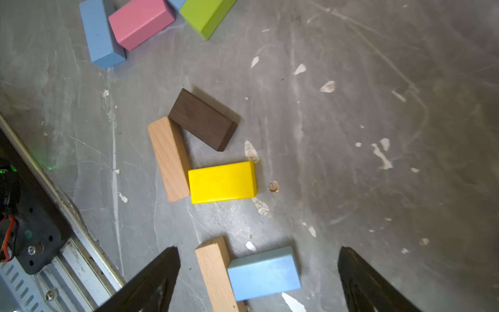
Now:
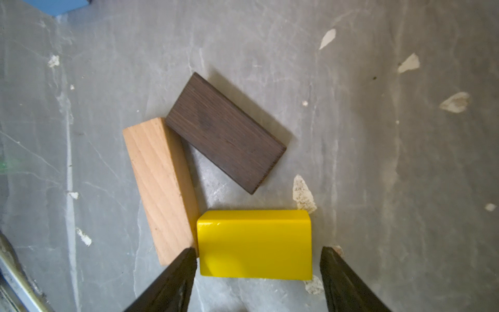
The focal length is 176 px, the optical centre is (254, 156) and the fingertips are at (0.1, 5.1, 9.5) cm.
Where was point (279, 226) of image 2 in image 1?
[233, 167]
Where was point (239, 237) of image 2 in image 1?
[211, 176]
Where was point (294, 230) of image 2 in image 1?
[241, 169]
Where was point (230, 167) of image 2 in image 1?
[204, 137]
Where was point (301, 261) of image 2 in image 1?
[247, 186]
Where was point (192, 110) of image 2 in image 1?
[183, 108]
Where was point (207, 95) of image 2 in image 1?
[190, 99]
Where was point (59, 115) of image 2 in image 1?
[108, 124]
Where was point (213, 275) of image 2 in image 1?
[199, 202]
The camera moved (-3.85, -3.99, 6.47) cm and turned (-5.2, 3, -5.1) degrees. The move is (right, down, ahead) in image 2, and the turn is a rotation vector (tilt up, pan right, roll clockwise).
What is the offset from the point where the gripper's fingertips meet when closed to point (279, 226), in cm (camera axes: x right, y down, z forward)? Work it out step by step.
Same point in image 1: (233, 167)
Lens distortion: small
Corrected for the turn = (233, 167) rotated by (5.2, -3, 5.1) degrees = (223, 149)
Parallax in y = 149 − 226 = -77 px
Pixels from centre = 149 − 156 = -7 px
Depth = (focal length × move down − pixels from centre × move ahead) ÷ parallax = (176 × (-3.99) − (-7) × 6.47) ÷ (-77) = (-702.24 − (-45.29)) ÷ (-77) = -656.95 ÷ (-77) = 8.5 cm
Right of the camera ≈ 1.2 cm
Down from the camera ≈ 3.1 cm
Offset = (right, down, depth) − fingertips = (1.2, 3.1, 8.5) − (0.1, 5.1, 9.5) = (1.1, -2.0, -1.0) cm
Between the fingers? no
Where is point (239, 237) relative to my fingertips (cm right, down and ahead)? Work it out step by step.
Same point in image 1: (211, 176)
Lens distortion: small
Corrected for the turn = (211, 176) rotated by (5.2, -3, 5.1) degrees = (200, 156)
Parallax in y = 156 − 237 = -81 px
Pixels from centre = 156 − 156 = 0 px
Depth = (focal length × move down − pixels from centre × move ahead) ÷ parallax = (176 × (-3.99) − 0 × 6.47) ÷ (-81) = (-702.24 − 0) ÷ (-81) = -702.24 ÷ (-81) = 8.7 cm
Right of the camera ≈ -0.8 cm
Down from the camera ≈ 3.7 cm
Offset = (right, down, depth) − fingertips = (-0.8, 3.7, 8.7) − (0.1, 5.1, 9.5) = (-0.9, -1.4, -0.8) cm
Between the fingers? maybe
